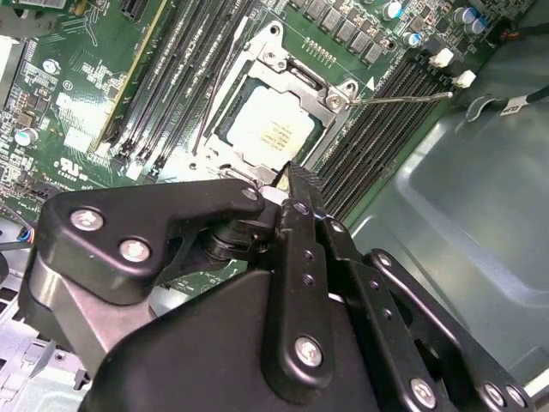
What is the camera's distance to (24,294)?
0.080m

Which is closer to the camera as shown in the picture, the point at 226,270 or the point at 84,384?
the point at 84,384

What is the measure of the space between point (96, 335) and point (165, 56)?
0.165 meters

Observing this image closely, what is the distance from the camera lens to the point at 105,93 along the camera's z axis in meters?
0.195

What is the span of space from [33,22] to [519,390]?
0.217 meters

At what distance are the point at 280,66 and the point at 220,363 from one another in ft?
0.563

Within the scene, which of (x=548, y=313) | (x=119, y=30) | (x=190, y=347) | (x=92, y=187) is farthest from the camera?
(x=92, y=187)

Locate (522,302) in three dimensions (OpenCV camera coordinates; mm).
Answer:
(97, 39, 131)

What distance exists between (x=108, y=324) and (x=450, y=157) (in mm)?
204

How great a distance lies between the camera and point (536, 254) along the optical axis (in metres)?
0.137

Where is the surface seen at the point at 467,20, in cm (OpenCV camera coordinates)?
(11.0, -10.4, 19.0)

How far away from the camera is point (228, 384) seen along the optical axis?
60 millimetres

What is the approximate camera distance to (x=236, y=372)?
0.062m

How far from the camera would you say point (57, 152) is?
20.7 cm

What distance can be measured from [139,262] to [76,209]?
0.74 inches

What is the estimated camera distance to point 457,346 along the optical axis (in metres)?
0.094

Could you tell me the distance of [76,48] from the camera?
0.602 feet

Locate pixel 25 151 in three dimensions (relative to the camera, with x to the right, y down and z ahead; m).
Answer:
(-0.151, -0.032, 0.205)

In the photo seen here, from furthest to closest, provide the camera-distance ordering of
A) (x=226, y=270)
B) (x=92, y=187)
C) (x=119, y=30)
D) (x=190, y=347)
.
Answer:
(x=226, y=270) → (x=92, y=187) → (x=119, y=30) → (x=190, y=347)

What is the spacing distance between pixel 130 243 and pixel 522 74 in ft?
0.704

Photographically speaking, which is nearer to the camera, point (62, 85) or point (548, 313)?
point (548, 313)

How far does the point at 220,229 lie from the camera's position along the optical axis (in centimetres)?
11.2

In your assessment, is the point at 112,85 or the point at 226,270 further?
the point at 226,270
